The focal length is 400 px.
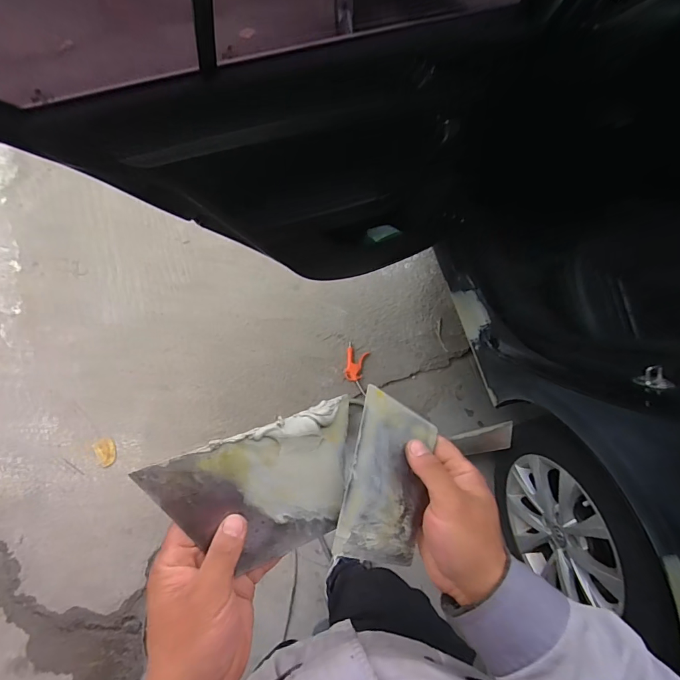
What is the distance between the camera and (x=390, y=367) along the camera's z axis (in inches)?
62.70

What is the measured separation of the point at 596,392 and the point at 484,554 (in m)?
0.747

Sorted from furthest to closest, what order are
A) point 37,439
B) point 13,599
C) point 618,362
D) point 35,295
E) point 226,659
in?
point 35,295 > point 37,439 > point 13,599 > point 618,362 > point 226,659

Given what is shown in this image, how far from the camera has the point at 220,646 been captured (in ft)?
0.819

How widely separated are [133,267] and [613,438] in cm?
181.0

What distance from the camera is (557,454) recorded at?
963 mm

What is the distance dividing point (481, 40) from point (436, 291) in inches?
38.51

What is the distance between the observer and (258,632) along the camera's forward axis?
116.5 centimetres

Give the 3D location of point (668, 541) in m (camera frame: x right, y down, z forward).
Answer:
(0.545, 0.338, 0.659)

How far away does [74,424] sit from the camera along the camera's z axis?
1428mm

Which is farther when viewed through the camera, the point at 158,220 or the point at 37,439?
the point at 158,220

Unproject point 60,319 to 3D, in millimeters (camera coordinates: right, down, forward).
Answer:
(-1155, -79, 1644)

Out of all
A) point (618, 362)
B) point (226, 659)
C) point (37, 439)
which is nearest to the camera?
point (226, 659)

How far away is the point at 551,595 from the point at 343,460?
18.7 centimetres

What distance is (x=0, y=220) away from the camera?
74.96 inches

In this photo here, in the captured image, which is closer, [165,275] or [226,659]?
[226,659]

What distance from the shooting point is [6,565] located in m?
1.217

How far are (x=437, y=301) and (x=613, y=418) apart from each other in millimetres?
1065

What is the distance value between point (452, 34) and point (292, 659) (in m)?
1.046

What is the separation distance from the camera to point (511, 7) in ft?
2.906

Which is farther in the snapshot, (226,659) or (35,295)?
(35,295)

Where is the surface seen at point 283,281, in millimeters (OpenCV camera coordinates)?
(-243, -243, 1752)

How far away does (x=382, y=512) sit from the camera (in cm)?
33.7
